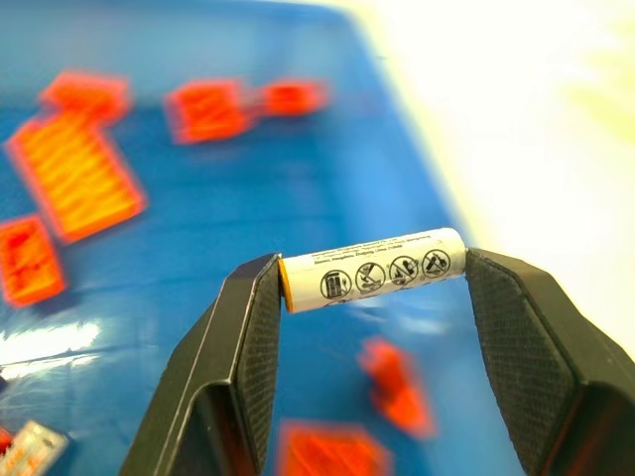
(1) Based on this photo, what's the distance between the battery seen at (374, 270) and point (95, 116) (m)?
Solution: My estimate is 0.184 m.
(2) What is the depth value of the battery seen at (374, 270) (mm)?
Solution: The camera is 99 mm from the battery seen at (374, 270).
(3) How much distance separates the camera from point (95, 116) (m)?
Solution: Around 0.206 m.
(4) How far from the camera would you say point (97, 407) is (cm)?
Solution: Roughly 14.1 cm.
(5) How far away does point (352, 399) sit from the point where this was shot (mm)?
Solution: 148 mm or so.
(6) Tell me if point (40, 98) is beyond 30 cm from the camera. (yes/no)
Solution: no
